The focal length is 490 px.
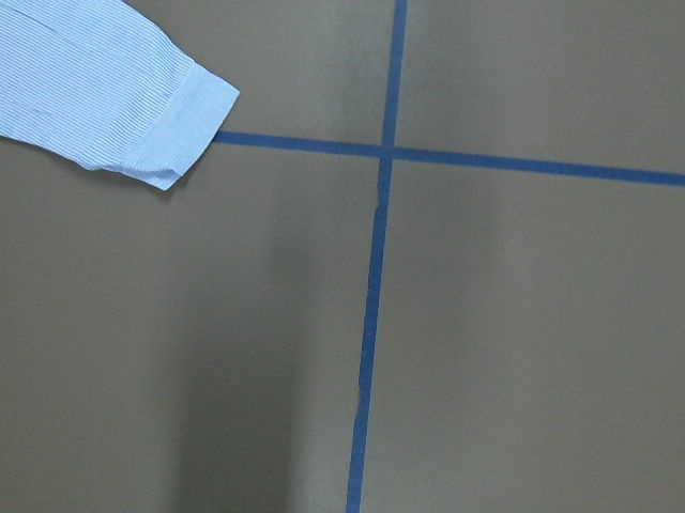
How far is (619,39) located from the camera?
1.309 feet

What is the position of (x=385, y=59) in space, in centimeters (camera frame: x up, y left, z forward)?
(15.9, -3.4, 40.0)

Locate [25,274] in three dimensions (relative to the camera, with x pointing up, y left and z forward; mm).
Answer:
(-15, 248, 385)

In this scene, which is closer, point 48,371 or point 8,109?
point 48,371

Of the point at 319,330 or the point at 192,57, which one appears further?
the point at 192,57

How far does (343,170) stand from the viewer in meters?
0.390

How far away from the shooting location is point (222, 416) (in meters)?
0.370

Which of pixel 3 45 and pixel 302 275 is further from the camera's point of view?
pixel 3 45

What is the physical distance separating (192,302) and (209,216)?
0.069 m

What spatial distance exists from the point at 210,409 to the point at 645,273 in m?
0.346

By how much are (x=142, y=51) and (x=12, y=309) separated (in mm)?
229

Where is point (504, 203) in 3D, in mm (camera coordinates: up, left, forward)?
(40, -125, 385)

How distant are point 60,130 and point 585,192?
0.418 metres

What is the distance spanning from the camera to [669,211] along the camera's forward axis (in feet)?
1.254

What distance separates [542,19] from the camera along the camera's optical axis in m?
0.402

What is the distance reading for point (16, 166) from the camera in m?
0.396

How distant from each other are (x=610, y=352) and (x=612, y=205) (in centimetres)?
11.2

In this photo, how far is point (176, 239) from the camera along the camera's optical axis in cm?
38.7

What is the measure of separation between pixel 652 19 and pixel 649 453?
34.2cm

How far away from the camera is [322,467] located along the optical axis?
0.364m

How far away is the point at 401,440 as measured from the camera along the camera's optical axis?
0.366 m
